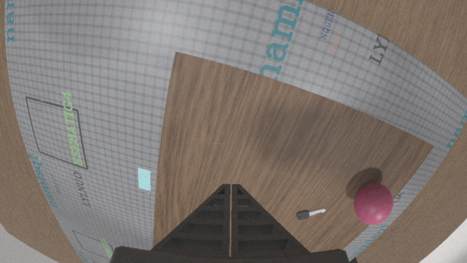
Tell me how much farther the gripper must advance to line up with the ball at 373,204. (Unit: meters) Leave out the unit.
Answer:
0.047
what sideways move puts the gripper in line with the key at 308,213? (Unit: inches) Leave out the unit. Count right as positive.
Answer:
4.2
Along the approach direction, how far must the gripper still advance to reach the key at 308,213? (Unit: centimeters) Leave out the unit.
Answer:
8.9
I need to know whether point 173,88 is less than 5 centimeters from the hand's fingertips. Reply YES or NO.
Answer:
NO
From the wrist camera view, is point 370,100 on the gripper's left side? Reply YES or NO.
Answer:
NO
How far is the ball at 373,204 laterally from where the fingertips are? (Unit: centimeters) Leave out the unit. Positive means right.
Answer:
17.3
